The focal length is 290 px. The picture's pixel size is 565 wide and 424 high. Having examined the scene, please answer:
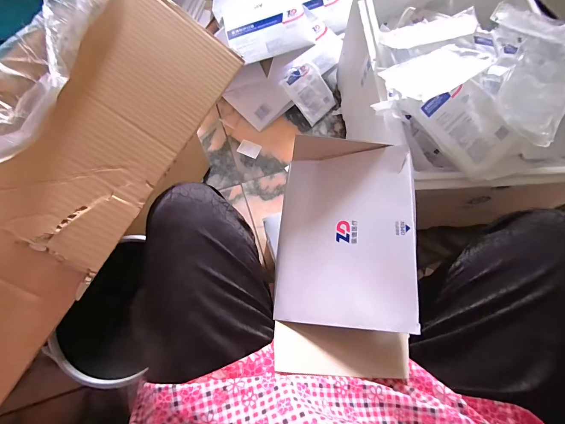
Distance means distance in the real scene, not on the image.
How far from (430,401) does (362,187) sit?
0.903ft

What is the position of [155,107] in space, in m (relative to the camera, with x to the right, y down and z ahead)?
(-0.166, -0.137, 0.380)

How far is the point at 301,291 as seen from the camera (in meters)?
0.414

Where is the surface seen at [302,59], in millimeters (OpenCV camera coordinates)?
(64, -492, 931)

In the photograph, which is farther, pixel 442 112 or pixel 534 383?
pixel 442 112

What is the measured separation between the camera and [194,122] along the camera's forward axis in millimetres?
399

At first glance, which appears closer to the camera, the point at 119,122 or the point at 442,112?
the point at 119,122

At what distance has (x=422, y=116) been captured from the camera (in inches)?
19.93

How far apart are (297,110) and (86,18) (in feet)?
2.305

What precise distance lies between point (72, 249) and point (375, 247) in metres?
0.360

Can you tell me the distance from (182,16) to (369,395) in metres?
0.553

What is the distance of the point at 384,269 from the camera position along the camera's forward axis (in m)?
0.375

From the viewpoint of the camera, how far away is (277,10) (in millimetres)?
963

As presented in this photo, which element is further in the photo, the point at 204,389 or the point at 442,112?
the point at 442,112

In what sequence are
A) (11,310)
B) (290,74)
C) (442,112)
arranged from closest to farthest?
1. (11,310)
2. (442,112)
3. (290,74)

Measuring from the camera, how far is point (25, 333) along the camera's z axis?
29.2 cm

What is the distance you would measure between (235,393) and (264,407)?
0.036 metres

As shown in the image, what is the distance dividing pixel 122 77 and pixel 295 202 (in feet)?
0.948

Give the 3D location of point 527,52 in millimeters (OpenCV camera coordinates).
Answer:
(454, -296, 537)

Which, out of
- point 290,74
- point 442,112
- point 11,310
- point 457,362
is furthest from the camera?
point 290,74

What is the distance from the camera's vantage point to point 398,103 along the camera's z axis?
54.1 cm

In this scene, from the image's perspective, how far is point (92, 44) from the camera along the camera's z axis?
357 mm

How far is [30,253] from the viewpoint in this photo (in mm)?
302
